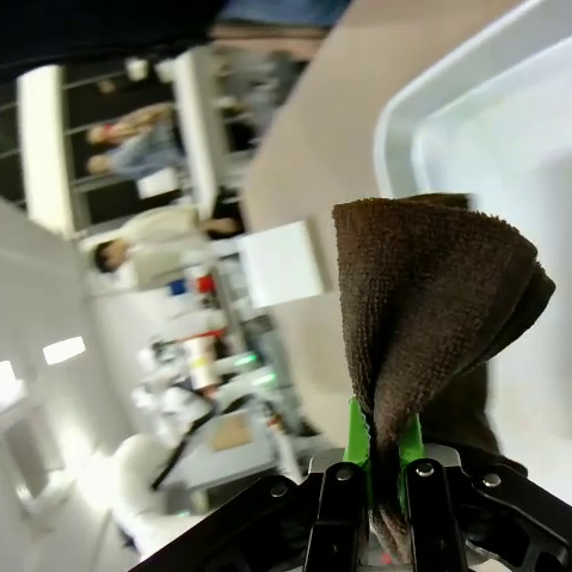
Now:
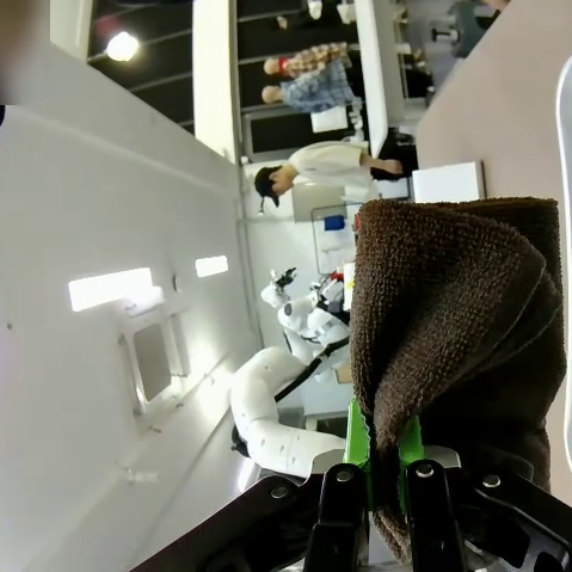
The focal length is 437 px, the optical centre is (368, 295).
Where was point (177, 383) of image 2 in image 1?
[56, 478]
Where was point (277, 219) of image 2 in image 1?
[120, 291]
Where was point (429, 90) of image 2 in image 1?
[250, 142]
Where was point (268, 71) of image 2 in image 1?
[92, 140]
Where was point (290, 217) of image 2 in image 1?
[134, 288]
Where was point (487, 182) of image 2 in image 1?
[316, 239]
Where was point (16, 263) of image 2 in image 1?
out of view
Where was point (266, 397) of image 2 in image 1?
[144, 488]
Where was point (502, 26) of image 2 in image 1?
[315, 77]
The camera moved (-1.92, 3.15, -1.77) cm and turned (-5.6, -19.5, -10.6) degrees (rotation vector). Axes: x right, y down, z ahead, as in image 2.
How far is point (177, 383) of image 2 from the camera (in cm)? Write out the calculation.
In image 1: (56, 478)
Lens distortion: too large to triangulate
Estimated depth ≈ 313.9 cm
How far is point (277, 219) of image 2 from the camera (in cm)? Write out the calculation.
In image 1: (120, 291)
Lens distortion: too large to triangulate
Estimated depth ≈ 518.3 cm
